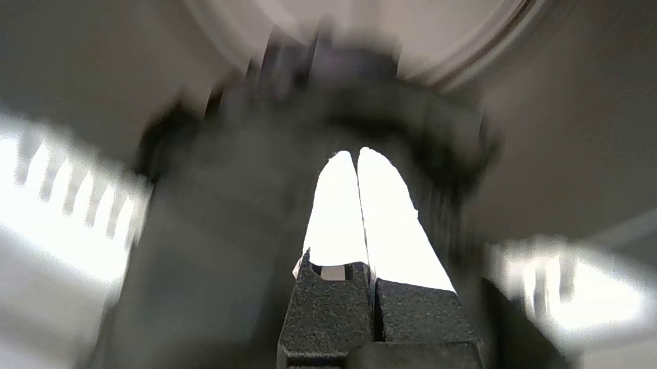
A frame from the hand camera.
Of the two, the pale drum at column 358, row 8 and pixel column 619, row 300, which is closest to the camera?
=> pixel column 619, row 300
